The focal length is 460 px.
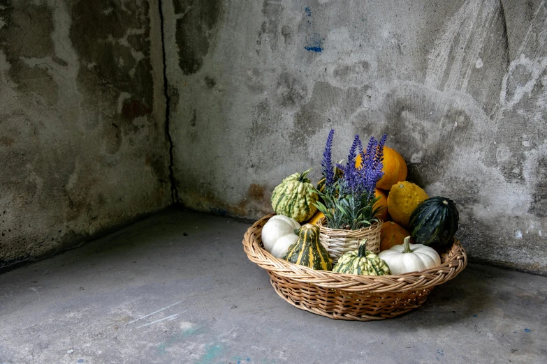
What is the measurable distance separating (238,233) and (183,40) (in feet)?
5.02

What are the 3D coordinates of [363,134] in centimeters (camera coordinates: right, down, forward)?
(59, -31, 300)

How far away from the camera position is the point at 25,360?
1.91 metres

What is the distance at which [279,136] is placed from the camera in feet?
10.8

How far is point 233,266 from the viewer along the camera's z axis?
9.24 ft

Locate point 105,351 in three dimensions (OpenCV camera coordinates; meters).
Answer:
(-0.73, 0.74, 1.97)

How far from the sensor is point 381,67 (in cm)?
284

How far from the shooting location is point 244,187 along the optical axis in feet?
11.5

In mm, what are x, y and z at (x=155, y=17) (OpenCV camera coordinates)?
(-903, -1264, 3484)

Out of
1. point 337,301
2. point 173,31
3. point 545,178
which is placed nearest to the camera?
point 337,301

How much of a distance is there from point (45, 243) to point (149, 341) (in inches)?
50.8

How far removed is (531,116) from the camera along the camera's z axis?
2514 millimetres

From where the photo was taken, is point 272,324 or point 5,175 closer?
point 272,324

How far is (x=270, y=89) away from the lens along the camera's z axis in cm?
323

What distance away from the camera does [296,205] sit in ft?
8.71

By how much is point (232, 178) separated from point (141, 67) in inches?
42.6

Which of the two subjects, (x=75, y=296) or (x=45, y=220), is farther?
(x=45, y=220)

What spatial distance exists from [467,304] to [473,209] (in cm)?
66

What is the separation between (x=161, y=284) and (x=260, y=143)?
1.28 metres

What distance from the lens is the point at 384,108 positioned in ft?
9.48

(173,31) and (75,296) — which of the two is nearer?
(75,296)

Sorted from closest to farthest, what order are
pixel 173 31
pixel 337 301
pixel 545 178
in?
pixel 337 301
pixel 545 178
pixel 173 31

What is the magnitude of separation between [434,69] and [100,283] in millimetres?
2310
